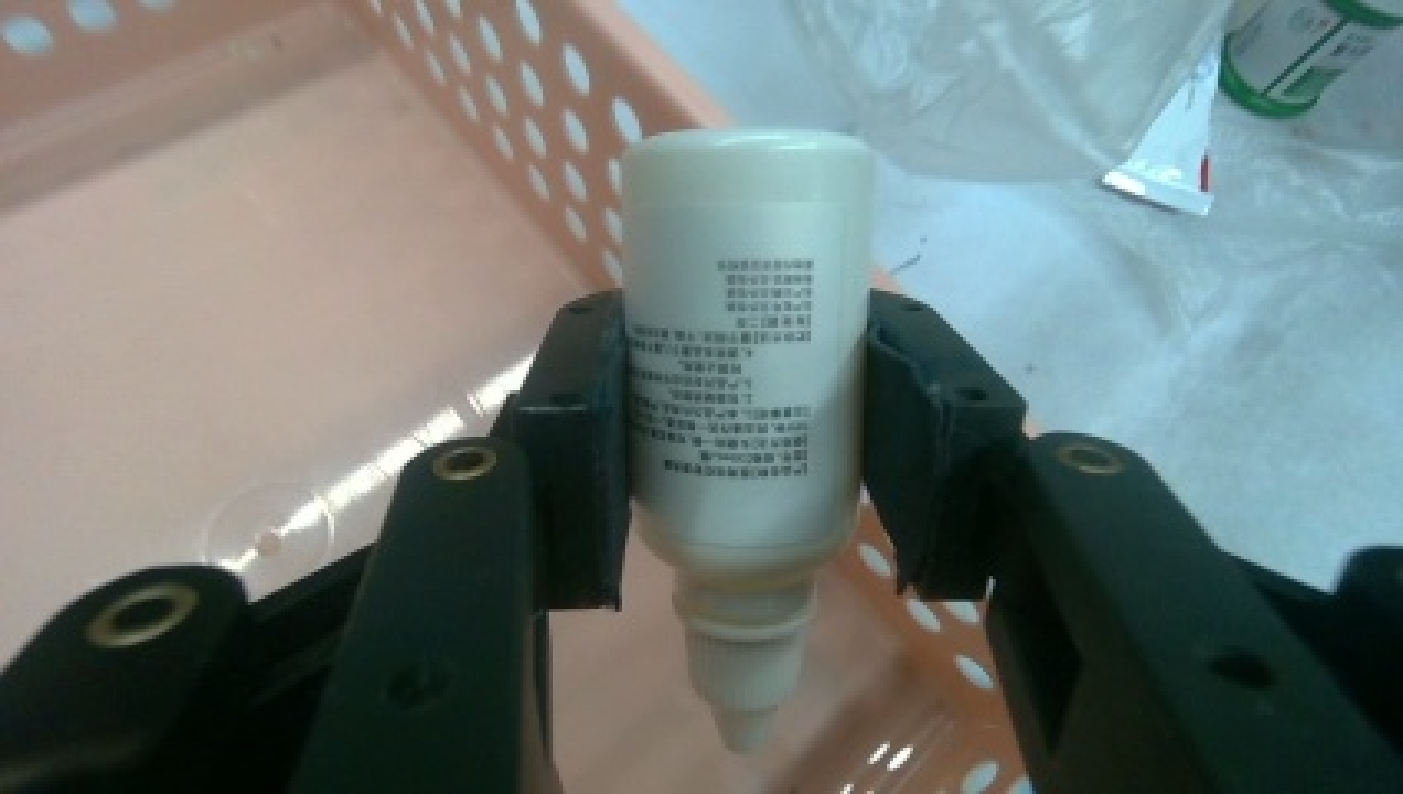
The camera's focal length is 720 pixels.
Question: How far away from the viewer does the white bottle near <746, 200> sit? Use a full sentence.
Answer: The depth of the white bottle near <746, 200> is 8.8 centimetres.

Question: Tell me the width of the white bottle near <746, 200> in the real world. Use a full sentence.
Answer: The estimated width of the white bottle near <746, 200> is 3.1 centimetres.

